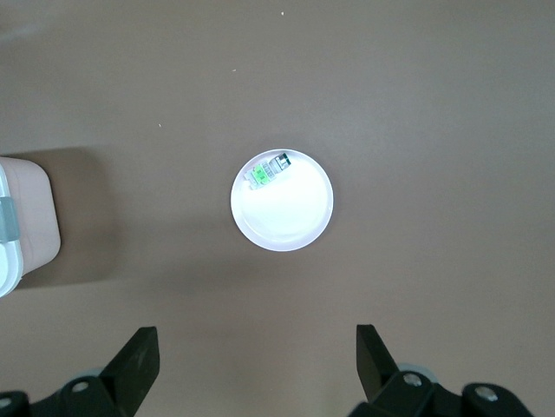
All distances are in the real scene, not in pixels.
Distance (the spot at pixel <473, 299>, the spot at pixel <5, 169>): 82.0 centimetres.
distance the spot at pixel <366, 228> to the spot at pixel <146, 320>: 46.0 centimetres.
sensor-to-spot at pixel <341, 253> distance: 62.7 centimetres.
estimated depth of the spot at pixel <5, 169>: 49.4 centimetres.
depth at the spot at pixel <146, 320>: 65.2 centimetres.
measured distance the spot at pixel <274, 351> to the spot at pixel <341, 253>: 23.3 centimetres.
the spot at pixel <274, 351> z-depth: 65.3 centimetres.
